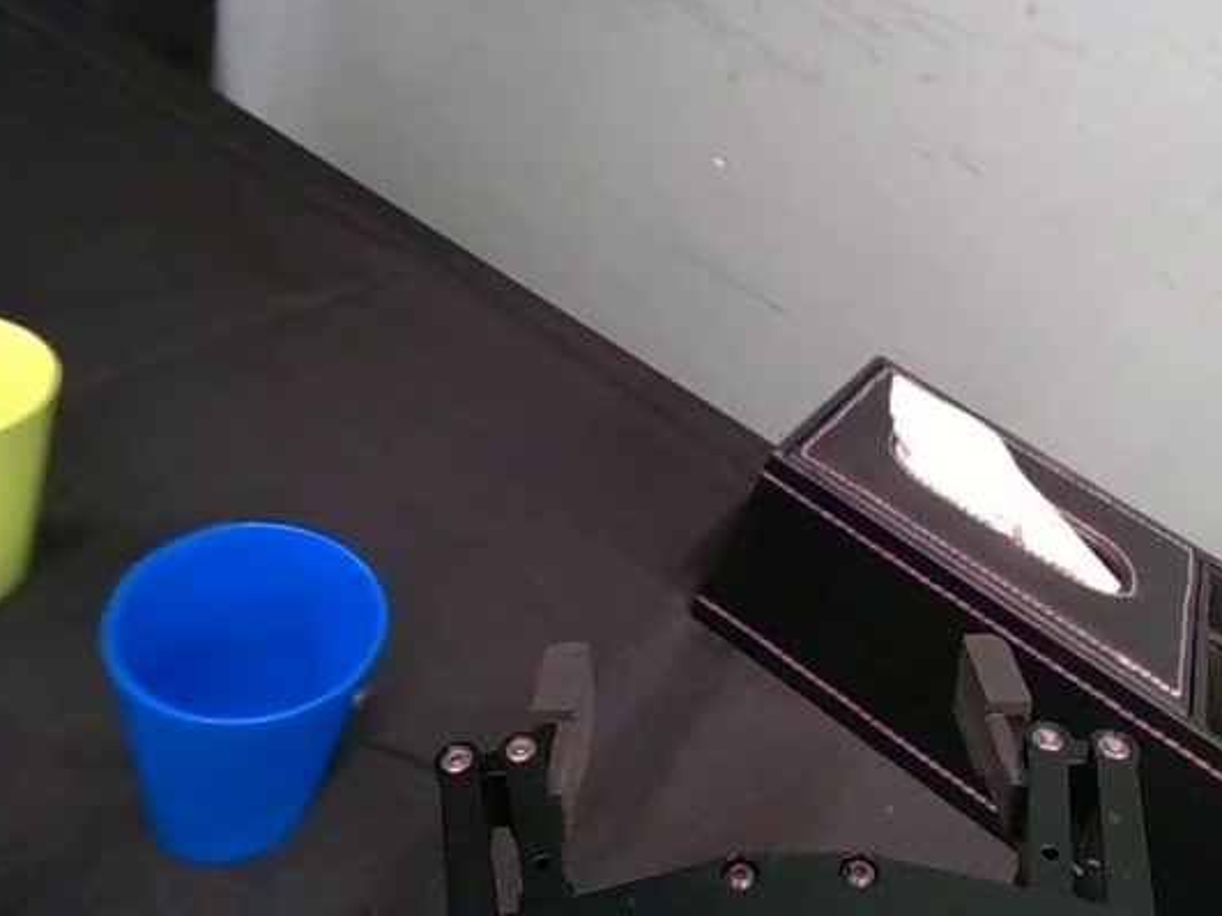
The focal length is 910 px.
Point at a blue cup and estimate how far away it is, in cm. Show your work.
Position in the image: (238, 675)
Edges: (214, 528), (298, 817)
Apparent size = sqrt((298 - 214)^2 + (817 - 528)^2) = 301 px
True size ≈ 8.7 cm
Distance = focal length * true size / apparent size = 910 * 8.7 / 301 = 26.3 cm
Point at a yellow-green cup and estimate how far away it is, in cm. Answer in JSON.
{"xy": [1, 459], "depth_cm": 25.5}
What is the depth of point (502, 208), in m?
0.901
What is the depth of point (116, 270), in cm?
44.6
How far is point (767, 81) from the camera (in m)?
0.727
